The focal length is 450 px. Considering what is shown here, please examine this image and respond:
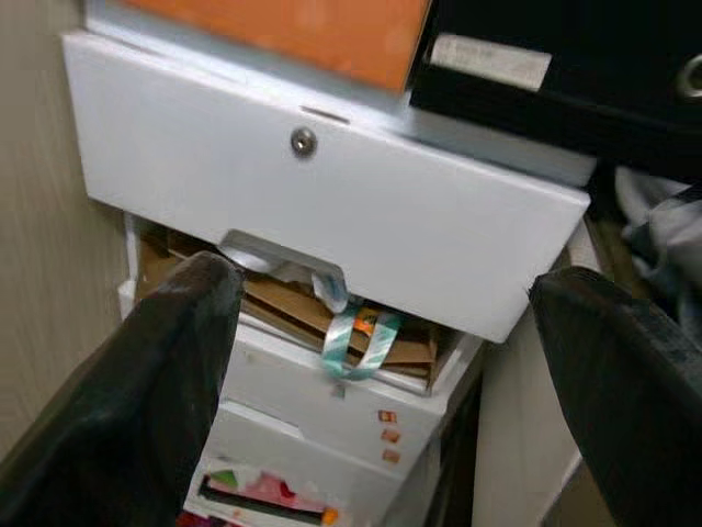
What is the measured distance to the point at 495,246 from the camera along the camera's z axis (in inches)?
14.37

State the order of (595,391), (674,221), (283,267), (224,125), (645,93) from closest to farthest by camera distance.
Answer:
(595,391), (645,93), (674,221), (224,125), (283,267)

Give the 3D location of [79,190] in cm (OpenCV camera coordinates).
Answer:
(-25.4, -6.6, 42.0)

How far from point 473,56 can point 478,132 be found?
0.058 m

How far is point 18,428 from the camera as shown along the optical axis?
468 millimetres

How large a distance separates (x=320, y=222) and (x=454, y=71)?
16.8cm

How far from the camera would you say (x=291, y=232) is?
0.412m

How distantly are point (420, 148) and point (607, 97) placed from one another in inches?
4.95

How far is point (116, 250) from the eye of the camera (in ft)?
1.677

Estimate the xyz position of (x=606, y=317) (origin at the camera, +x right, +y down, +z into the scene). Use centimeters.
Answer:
(4.3, 1.0, 7.3)

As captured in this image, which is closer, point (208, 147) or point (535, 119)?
point (535, 119)

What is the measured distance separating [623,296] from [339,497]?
2.368 ft

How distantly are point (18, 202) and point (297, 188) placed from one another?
9.04 inches

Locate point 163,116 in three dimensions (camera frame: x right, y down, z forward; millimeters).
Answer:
(-158, -124, 381)

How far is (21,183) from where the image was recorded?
1.185 ft

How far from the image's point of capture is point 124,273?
0.542 metres

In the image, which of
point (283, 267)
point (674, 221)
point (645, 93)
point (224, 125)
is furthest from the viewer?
point (283, 267)

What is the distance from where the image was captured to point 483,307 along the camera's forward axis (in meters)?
0.403

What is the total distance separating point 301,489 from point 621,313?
2.436 feet

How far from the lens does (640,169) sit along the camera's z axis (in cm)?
29.9

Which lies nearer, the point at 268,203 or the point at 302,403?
the point at 268,203

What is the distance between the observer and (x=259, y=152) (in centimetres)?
37.4

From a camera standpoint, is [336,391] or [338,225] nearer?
[338,225]
